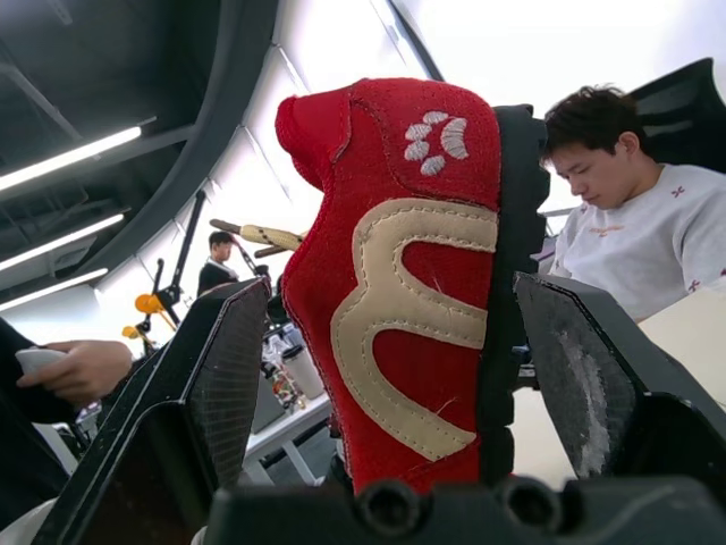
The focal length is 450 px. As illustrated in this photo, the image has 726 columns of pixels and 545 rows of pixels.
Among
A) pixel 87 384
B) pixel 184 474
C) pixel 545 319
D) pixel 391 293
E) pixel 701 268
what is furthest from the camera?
pixel 701 268

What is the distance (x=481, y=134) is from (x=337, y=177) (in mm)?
43

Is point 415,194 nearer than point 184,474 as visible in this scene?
No

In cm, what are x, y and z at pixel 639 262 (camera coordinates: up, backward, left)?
(1.6, -90.1, -56.1)

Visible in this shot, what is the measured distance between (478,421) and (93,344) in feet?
2.254

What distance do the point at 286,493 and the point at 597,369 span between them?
0.051m

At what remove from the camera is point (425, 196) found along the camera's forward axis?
0.124 metres

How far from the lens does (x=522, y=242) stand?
0.425ft

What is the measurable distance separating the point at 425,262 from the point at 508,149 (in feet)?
0.140

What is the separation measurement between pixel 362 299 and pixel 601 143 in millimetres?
990

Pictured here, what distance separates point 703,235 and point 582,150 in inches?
11.33

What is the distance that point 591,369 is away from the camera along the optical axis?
71 millimetres

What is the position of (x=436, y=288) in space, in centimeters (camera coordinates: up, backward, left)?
(-0.5, -12.4, -2.0)

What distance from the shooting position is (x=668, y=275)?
0.884 meters

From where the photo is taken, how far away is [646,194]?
93.3cm

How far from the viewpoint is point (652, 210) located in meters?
0.891

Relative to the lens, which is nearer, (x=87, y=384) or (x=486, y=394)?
(x=486, y=394)

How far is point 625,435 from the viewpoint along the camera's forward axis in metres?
0.063

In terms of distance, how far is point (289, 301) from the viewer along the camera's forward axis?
0.419ft

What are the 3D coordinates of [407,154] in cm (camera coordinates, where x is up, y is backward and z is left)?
(3.3, -12.6, -1.2)

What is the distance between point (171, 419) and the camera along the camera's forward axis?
0.201 ft

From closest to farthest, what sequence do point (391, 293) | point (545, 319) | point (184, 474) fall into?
point (184, 474) → point (545, 319) → point (391, 293)

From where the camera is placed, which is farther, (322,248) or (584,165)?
(584,165)
